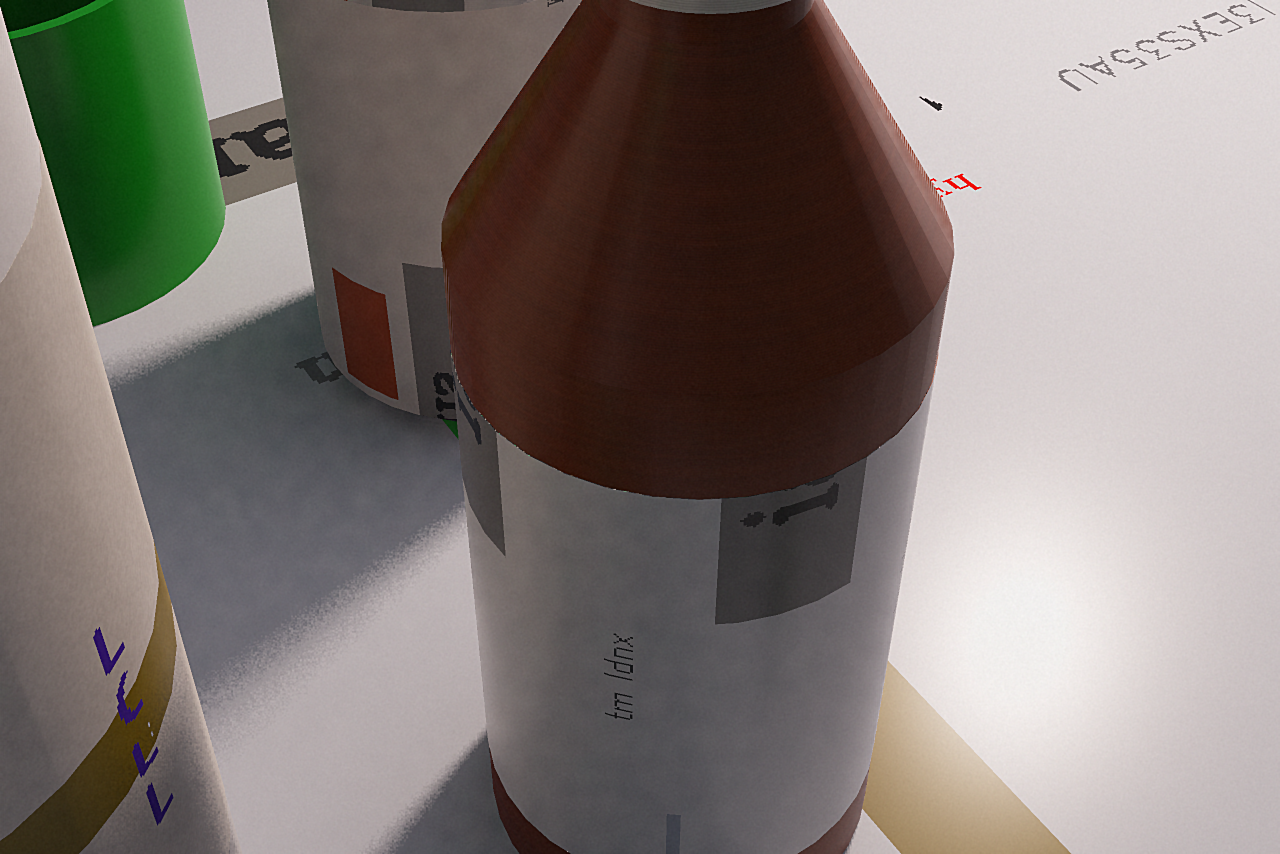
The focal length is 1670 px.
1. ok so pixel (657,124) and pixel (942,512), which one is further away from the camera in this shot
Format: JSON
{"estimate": "pixel (942,512)"}
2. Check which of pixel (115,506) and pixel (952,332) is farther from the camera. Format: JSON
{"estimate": "pixel (952,332)"}
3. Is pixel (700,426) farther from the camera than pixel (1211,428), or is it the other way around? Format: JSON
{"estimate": "pixel (1211,428)"}
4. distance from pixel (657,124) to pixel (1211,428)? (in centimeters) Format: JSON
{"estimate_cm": 22.0}
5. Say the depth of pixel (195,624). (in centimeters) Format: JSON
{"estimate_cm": 32.7}
